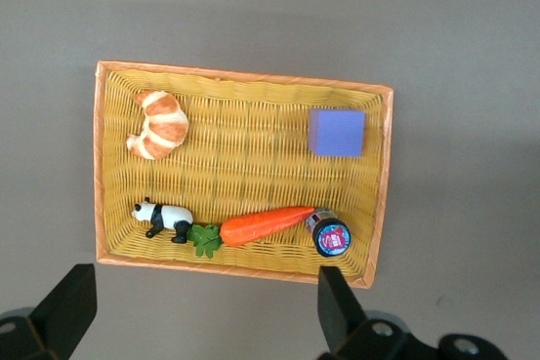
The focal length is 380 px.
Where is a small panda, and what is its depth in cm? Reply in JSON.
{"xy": [163, 217], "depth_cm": 55.6}
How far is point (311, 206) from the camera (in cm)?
57.7
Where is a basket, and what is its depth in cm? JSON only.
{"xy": [243, 161], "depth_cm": 57.4}
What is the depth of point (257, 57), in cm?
55.9
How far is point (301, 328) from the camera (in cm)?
61.5
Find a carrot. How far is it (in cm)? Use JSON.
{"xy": [239, 229], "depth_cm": 55.4}
